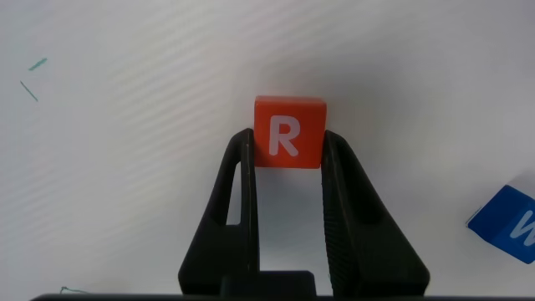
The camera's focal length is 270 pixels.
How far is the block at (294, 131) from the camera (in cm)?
11.3
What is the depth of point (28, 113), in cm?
12.8
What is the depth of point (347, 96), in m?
0.126
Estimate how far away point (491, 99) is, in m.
0.127
